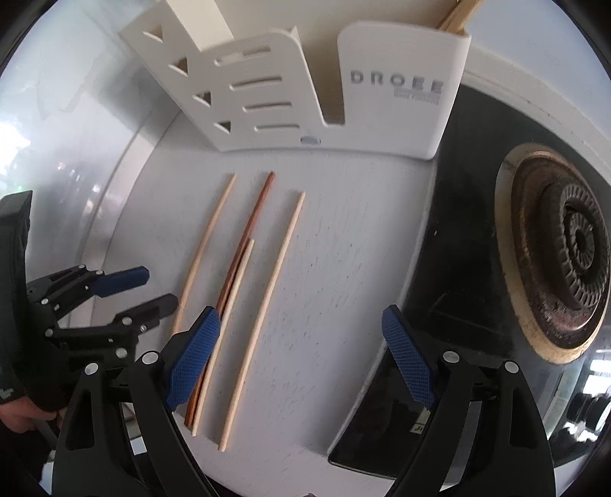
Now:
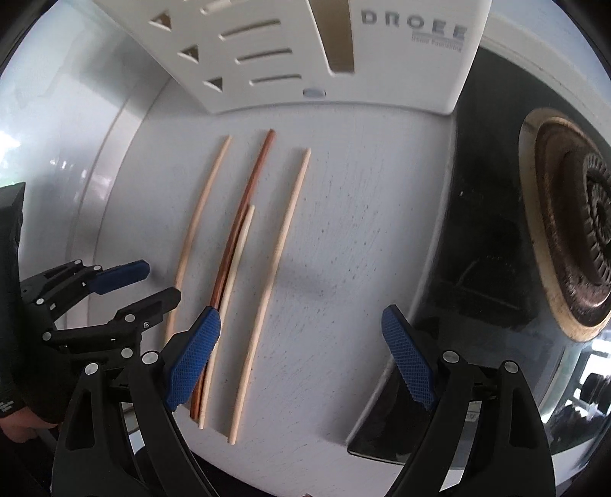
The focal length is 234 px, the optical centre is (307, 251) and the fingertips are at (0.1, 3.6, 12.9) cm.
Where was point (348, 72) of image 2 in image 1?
[339, 123]
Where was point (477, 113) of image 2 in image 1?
[458, 156]
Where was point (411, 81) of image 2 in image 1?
[395, 131]
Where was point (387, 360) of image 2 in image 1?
[365, 379]
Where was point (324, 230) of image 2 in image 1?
[313, 264]
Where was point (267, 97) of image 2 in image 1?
[269, 141]
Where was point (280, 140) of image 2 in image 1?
[279, 182]
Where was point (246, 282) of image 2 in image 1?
[243, 305]
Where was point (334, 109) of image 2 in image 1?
[327, 154]
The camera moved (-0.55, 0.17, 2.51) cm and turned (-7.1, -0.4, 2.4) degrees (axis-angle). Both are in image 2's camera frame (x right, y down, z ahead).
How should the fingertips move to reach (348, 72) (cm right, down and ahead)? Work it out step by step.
Same point in image 1: (339, 123)
Lens distortion: too large to triangulate
Depth by eye ≈ 11.7 cm
Right of the camera ≈ 2.6 cm
Down from the camera ≈ -11.6 cm
Offset = (right, down, depth) - fingertips = (2.6, -11.6, 11.7) - (0.1, 3.6, 12.9) = (2.5, -15.2, -1.2) cm
Between the fingers? no
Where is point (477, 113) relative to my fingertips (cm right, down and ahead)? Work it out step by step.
Same point in image 1: (458, 156)
Lens distortion: too large to triangulate
Depth by eye ≈ 12.5 cm
Right of the camera ≈ 13.7 cm
Down from the camera ≈ -11.1 cm
Offset = (right, down, depth) - fingertips = (13.7, -11.1, 12.5) - (0.1, 3.6, 12.9) = (13.6, -14.7, -0.4) cm
Between the fingers? no
